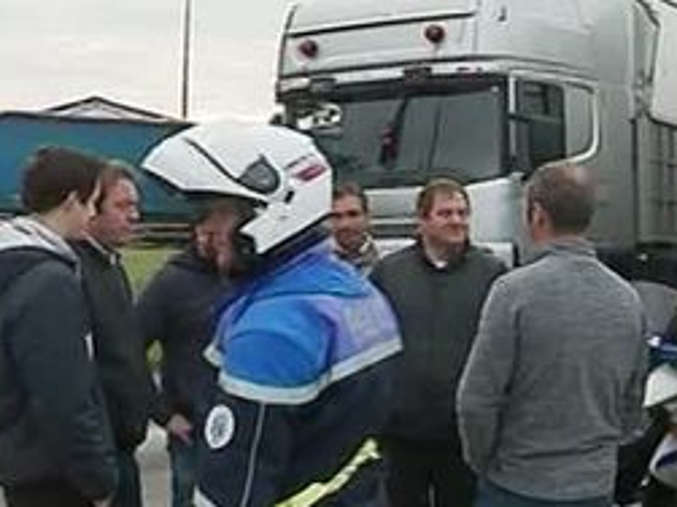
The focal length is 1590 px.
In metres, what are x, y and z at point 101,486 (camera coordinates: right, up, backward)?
(-0.67, -0.67, -4.64)

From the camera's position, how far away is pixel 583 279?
15.1 feet

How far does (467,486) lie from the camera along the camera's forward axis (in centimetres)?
634

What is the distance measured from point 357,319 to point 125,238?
2.24 m

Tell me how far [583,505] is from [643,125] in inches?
409

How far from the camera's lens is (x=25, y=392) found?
471 cm

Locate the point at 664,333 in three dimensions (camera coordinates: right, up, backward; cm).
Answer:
(128, -31, -617)

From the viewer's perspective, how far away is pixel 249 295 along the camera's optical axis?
11.6 ft

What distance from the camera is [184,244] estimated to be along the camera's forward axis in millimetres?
6387

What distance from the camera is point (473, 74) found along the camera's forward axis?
1254cm

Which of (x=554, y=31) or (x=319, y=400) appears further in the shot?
(x=554, y=31)

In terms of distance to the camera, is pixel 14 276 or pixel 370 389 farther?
pixel 14 276

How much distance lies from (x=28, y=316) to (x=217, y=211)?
1.26 m

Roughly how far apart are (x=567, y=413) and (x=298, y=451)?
4.18 ft

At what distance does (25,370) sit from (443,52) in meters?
8.58

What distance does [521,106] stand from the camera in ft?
41.2

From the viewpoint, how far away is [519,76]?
41.3 ft

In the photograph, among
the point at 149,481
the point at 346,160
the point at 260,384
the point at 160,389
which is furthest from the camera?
the point at 346,160

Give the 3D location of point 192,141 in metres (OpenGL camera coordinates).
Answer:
(-0.32, 0.25, -3.60)

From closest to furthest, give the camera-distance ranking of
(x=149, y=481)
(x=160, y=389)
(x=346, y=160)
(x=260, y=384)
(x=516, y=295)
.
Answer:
(x=260, y=384) < (x=516, y=295) < (x=160, y=389) < (x=149, y=481) < (x=346, y=160)

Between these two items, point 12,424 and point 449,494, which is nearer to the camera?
point 12,424

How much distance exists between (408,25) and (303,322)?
988 cm

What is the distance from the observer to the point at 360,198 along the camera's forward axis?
22.6 ft
